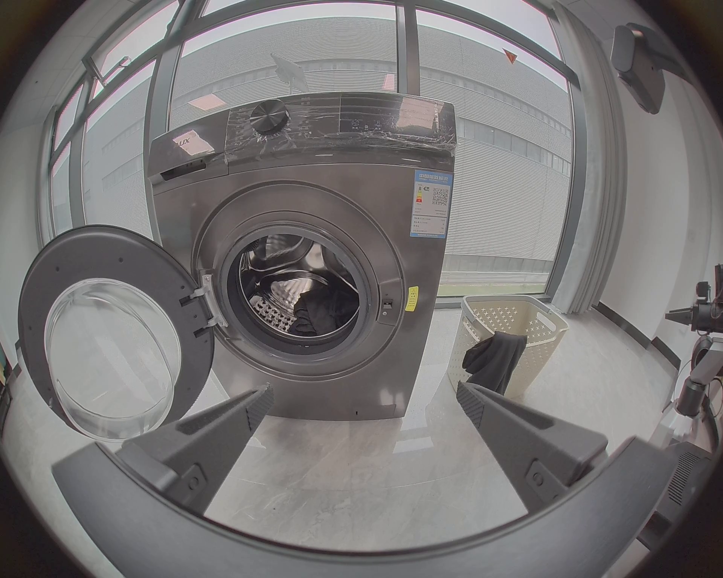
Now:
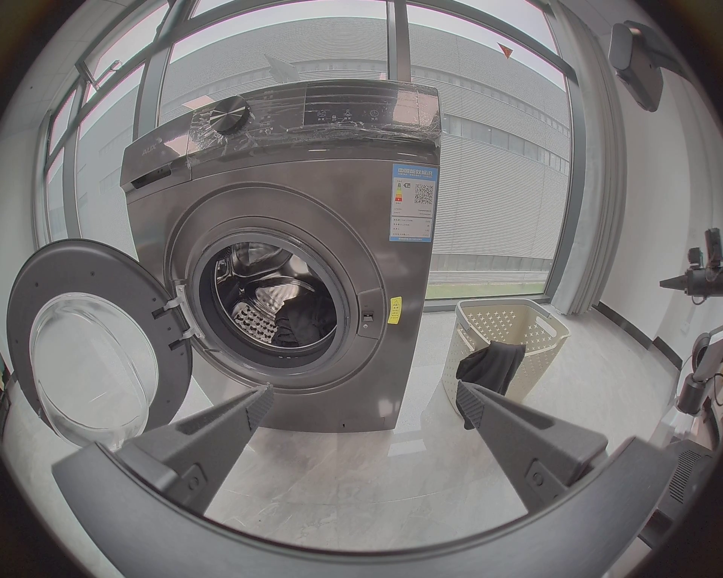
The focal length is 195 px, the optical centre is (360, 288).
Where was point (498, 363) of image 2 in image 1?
[501, 352]
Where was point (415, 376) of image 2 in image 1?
[422, 369]
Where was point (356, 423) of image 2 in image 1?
[368, 411]
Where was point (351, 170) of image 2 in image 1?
[379, 173]
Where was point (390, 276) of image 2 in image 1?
[409, 268]
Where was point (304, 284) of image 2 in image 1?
[319, 278]
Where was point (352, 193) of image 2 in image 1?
[379, 194]
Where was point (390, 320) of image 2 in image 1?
[407, 307]
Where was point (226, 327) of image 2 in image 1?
[248, 317]
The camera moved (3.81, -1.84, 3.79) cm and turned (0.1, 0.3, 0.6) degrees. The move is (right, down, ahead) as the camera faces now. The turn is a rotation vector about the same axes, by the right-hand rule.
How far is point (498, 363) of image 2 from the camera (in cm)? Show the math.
Same point in image 1: (501, 352)
Lens distortion: too large to triangulate
Depth by eye ≈ 39.8 cm
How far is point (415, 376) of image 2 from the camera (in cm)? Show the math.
Same point in image 1: (422, 369)
Lens distortion: too large to triangulate
Depth by eye ≈ 76.1 cm
